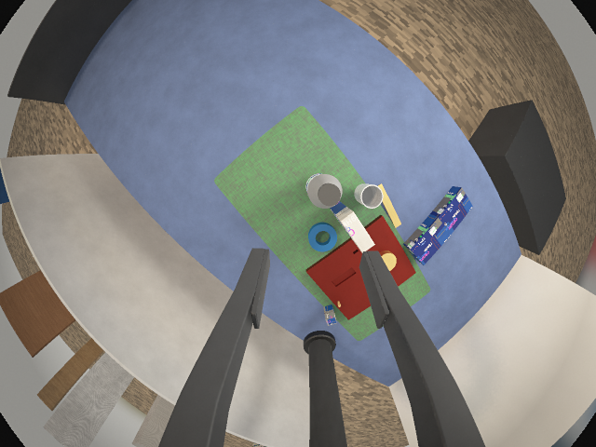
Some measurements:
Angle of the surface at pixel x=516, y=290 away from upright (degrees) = 0
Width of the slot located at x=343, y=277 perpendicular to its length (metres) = 0.02
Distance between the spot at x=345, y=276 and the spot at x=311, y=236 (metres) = 0.13
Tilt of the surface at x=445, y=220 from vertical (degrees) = 90
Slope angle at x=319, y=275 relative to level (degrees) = 0
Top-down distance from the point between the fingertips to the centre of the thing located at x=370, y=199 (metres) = 0.13
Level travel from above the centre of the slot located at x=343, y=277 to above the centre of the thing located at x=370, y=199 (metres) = 0.19
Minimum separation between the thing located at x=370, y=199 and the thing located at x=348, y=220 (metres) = 0.03
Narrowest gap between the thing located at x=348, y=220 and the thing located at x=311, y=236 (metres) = 0.02
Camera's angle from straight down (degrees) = 13
